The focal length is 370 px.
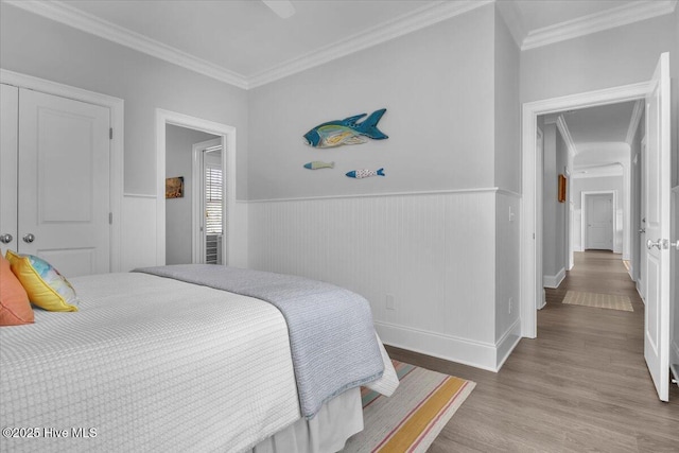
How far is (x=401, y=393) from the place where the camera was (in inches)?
86.4

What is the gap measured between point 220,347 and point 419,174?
86.4 inches

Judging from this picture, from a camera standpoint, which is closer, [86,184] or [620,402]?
[620,402]

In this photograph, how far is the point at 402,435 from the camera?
1783 millimetres

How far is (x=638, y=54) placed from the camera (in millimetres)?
2727

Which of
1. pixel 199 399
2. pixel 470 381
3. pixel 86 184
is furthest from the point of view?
pixel 86 184

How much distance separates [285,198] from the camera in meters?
3.83

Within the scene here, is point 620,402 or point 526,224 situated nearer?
point 620,402

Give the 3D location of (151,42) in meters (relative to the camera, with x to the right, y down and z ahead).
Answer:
(-1.68, -1.64, 3.29)

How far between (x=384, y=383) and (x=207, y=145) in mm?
4312

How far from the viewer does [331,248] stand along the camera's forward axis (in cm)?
342

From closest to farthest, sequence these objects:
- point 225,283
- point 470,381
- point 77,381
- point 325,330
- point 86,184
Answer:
point 77,381, point 325,330, point 225,283, point 470,381, point 86,184

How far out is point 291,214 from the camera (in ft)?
12.4

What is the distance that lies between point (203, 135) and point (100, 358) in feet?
15.2

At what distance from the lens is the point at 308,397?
4.32 feet

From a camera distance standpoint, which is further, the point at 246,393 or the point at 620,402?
the point at 620,402

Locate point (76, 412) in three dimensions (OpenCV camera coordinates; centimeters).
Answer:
(-61, 43, 86)

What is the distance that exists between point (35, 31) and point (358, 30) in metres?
2.42

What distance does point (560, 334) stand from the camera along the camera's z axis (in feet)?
10.9

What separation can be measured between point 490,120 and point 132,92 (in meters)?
2.97

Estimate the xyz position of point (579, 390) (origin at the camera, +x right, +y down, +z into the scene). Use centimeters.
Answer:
(145, 100, 223)

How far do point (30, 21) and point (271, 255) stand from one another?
267cm

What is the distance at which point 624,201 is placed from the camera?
9273 mm
